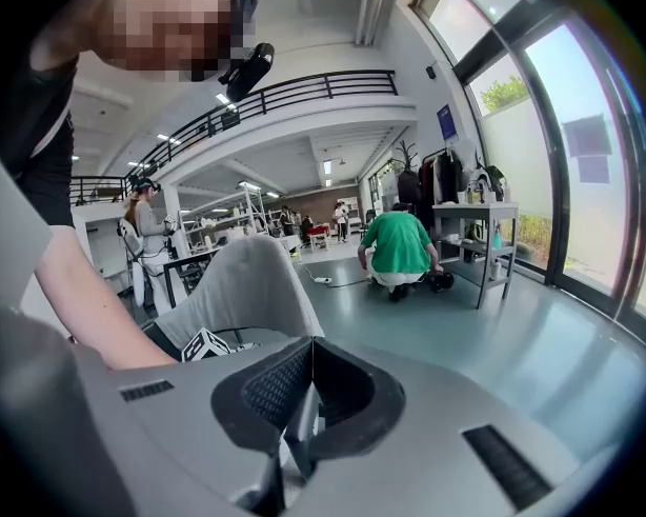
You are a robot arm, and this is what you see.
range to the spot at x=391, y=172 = 2.91 metres
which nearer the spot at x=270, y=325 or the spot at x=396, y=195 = The spot at x=270, y=325
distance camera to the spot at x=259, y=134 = 2.26 metres
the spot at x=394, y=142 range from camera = 3.18 metres
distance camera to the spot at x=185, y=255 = 3.03 metres
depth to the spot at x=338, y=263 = 2.87 metres
